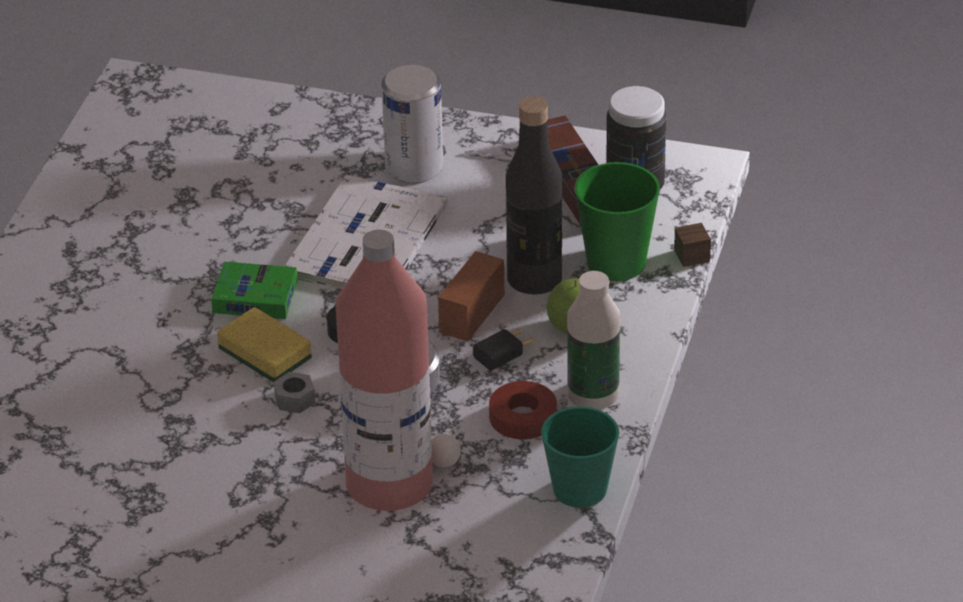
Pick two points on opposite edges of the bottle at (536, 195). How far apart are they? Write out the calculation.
Actual size ≈ 5.9 cm
Endpoints: (505, 195), (561, 195)
Size in the image = 561 - 505 = 56 px
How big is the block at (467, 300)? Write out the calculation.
Actual size ≈ 10.3 cm
Endpoints: (442, 333), (500, 258)
Size in the image = sqrt((500 - 442)^2 + (333 - 258)^2) = 95 px
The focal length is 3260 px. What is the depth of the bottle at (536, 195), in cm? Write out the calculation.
Depth = focal length * actual size / size in the image = 3260 * 5.9 / 56 = 343.5 cm
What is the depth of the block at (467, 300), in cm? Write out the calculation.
Depth = focal length * actual size / size in the image = 3260 * 10.3 / 95 = 353.5 cm
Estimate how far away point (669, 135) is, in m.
5.245
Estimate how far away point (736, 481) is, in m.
4.607
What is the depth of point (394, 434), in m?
3.198
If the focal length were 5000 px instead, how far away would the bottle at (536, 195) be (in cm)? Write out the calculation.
Depth = focal length * actual size / size in the image = 5000 * 5.9 / 56 = 526.8 cm
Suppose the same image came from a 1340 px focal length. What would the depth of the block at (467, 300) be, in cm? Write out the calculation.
Depth = focal length * actual size / size in the image = 1340 * 10.3 / 95 = 145.3 cm
